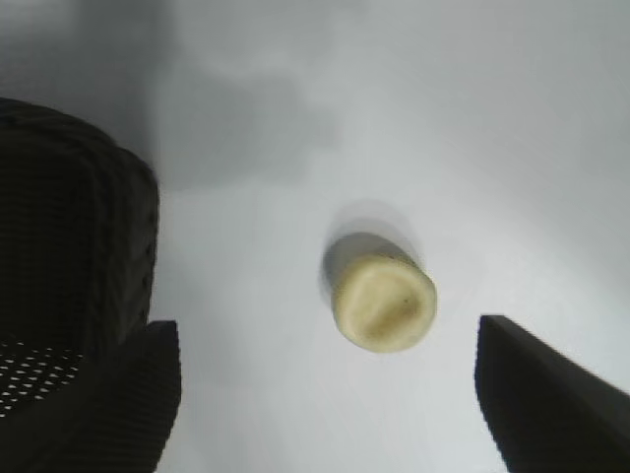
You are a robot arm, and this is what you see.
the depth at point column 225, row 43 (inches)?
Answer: 11.6
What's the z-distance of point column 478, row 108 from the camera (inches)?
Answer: 11.3
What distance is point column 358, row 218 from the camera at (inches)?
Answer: 11.9
